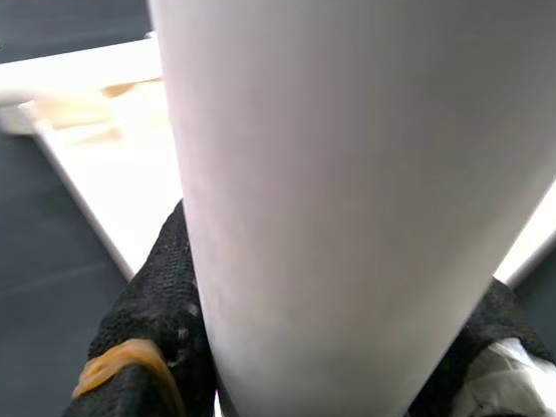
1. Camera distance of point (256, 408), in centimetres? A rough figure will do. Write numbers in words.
six centimetres
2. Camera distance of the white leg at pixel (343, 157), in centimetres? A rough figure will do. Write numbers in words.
five centimetres
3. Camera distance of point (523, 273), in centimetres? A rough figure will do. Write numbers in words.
twenty-one centimetres
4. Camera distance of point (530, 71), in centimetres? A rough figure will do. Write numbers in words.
four centimetres
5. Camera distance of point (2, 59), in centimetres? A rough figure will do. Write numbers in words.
thirty-six centimetres
